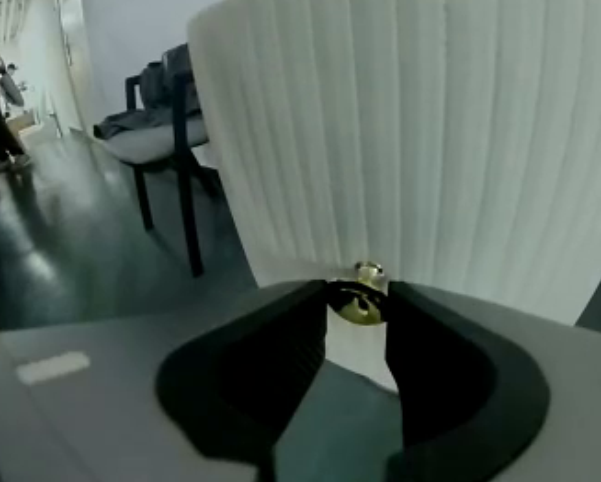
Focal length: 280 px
I'd like to know the distance between the spot at (x=399, y=8) and the spot at (x=462, y=127). [millimetres] A rough figure will do.
Answer: 48
What is the depth value of the spot at (x=212, y=241) (millimetres)? A rough figure will do.
Answer: 1083
Camera distance of the spot at (x=346, y=201) (millimetres)? A rough figure will do.
Answer: 110
What distance is the spot at (x=460, y=52) from the camera at (millimetres)? A rough figure will do.
Answer: 64
Determine whether the spot at (x=462, y=127) is positioned farther from the camera than the spot at (x=223, y=142). (Y/N)
Answer: N
Is the spot at (x=215, y=87) more remote from the camera than the spot at (x=399, y=8)? (Y/N)
Answer: Y
